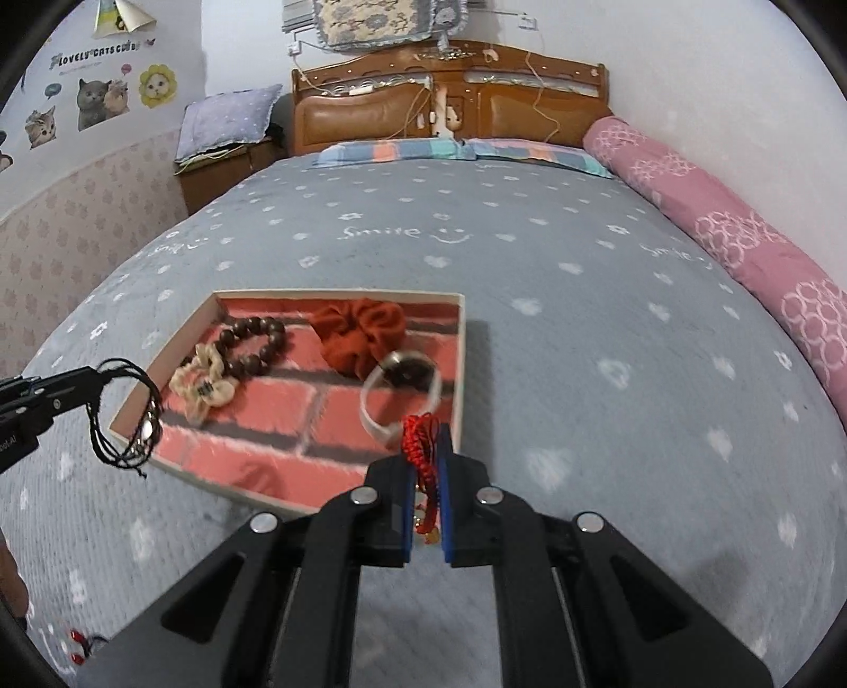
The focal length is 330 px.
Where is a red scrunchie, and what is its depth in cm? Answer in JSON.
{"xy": [363, 331], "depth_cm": 29.0}
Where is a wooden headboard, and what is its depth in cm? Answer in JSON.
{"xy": [477, 89], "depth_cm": 129.2}
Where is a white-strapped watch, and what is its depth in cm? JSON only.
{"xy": [384, 433], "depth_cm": 22.4}
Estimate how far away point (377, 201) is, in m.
0.72
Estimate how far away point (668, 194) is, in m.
0.71
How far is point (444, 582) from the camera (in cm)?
16.5
